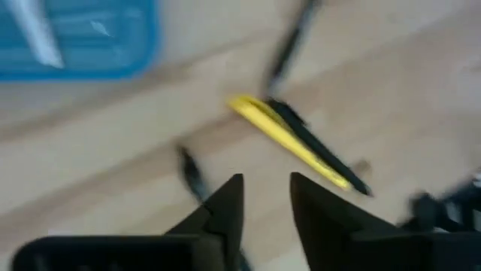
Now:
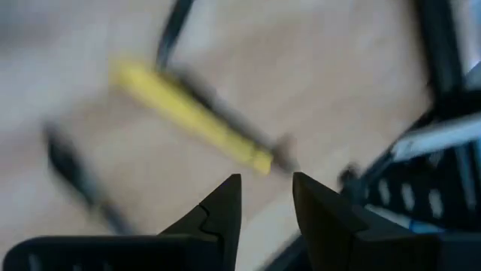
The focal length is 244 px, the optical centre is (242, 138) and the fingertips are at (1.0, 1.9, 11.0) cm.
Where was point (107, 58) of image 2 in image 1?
[224, 91]
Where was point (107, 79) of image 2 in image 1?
[222, 108]
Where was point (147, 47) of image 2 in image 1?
[256, 82]
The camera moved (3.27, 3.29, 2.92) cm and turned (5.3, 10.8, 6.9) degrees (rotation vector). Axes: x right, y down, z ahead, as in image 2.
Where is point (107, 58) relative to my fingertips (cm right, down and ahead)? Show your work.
Match in image 1: (224, 91)
Lens distortion: small
With the camera's turn undone = (224, 91) rotated by (-5.3, -10.8, -6.9) degrees = (173, 118)
Disparity in x = 173 - 107 = 66 px
Pixels from centre = 173 - 242 = -69 px
Depth = (focal length * move right - pixels from centre * move ahead) / disparity = (244 * 3.27 - (-69) * 2.92) / 66 = (797.88 - (-201.48)) / 66 = 999.36 / 66 = 15.1 cm
Right of the camera: about -8.5 cm
Down from the camera: about -5.0 cm
Offset = (right, down, depth) - fingertips = (-8.5, -5.0, 15.1) - (1.0, 1.9, 11.0) = (-9.5, -6.9, 4.1) cm
Between the fingers? no
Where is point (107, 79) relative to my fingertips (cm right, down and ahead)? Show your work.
Match in image 1: (222, 108)
Lens distortion: small
With the camera's turn undone = (222, 108) rotated by (-5.3, -10.8, -6.9) degrees = (173, 136)
Disparity in x = 173 - 107 = 66 px
Pixels from centre = 173 - 242 = -69 px
Depth = (focal length * move right - pixels from centre * move ahead) / disparity = (244 * 3.27 - (-69) * 2.92) / 66 = (797.88 - (-201.48)) / 66 = 999.36 / 66 = 15.1 cm
Right of the camera = (x - centre x) * depth / focal length = (107 - 242) * 15.1 / 244 = -8.4 cm
Down from the camera = (y - centre y) * depth / focal length = (79 - 138) * 15.1 / 244 = -3.7 cm
Offset = (right, down, depth) - fingertips = (-8.4, -3.7, 15.1) - (1.0, 1.9, 11.0) = (-9.4, -5.6, 4.1) cm
Between the fingers? no
